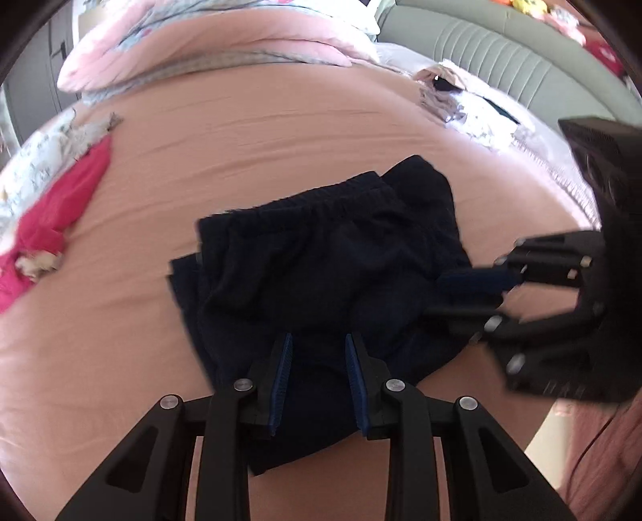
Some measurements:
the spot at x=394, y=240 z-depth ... 6.6in
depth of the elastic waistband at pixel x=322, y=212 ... 6.3in
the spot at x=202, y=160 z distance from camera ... 8.8in
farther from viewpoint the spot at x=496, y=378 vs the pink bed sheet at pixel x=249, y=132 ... The pink bed sheet at pixel x=249, y=132
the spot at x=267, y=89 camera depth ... 14.0in
